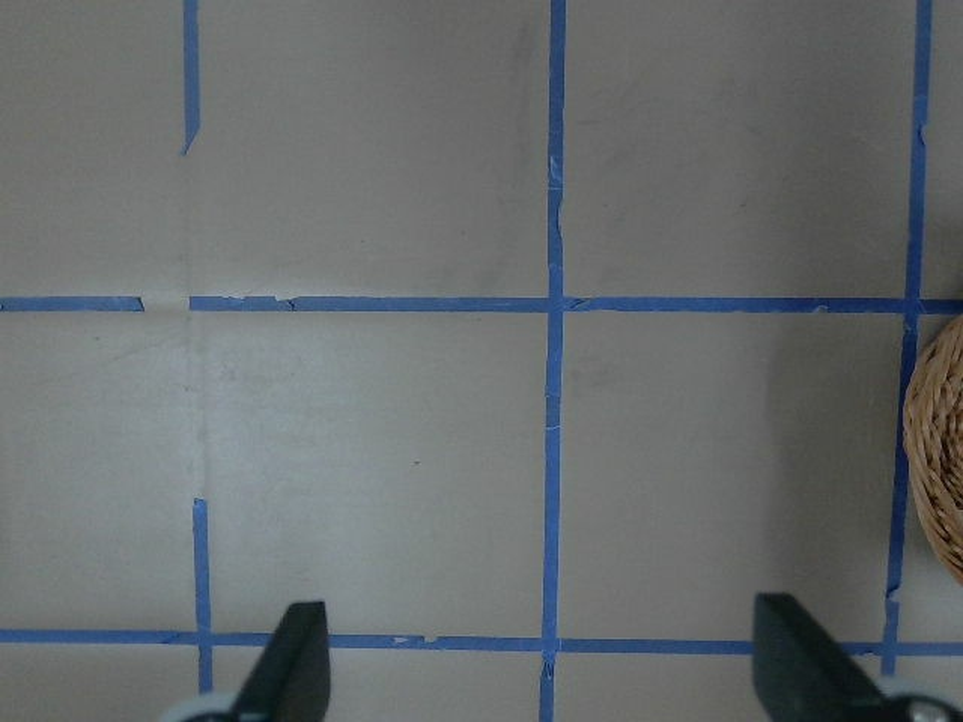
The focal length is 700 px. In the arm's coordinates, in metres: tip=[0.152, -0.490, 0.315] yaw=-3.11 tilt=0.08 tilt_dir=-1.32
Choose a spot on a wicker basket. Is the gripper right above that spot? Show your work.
Wicker basket: pixel (935, 394)
Going straight down, the gripper lands at: (515, 436)
Error right in the image ≈ 0.239 m
Error up in the image ≈ 0.029 m
Image right, in the arm's axes = (cos(yaw), sin(yaw)) = (cos(-3.11), sin(-3.11)) = (-1.000, -0.032)
Image up, in the arm's axes = (-sin(yaw), cos(yaw)) = (0.032, -1.000)
Move = error right × image right + error up × image up = 0.239 × (-1.000, -0.032) + 0.029 × (0.032, -1.000) = (-0.238, -0.037) m
Goal = tip + move = (0.152, -0.490) + (-0.238, -0.037) = (-0.086, -0.527) m
Distance to move = √((-0.238)² + (-0.037)²) = 0.241 m
Lined up (within 0.02 m)? 0.241 ≥ 0.02, so no
